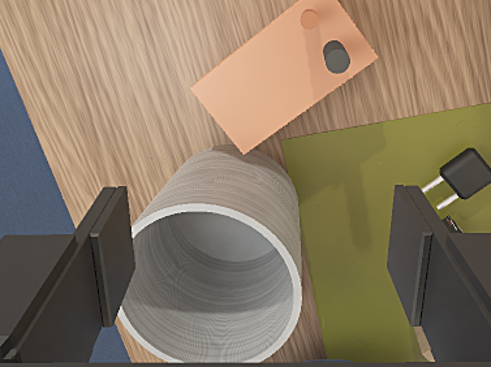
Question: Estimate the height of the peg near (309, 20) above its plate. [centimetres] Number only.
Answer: 3.1

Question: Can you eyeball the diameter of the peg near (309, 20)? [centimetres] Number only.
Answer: 1.1

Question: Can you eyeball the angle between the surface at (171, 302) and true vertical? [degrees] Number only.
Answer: 2

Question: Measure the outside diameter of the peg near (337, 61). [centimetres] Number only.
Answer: 1.4

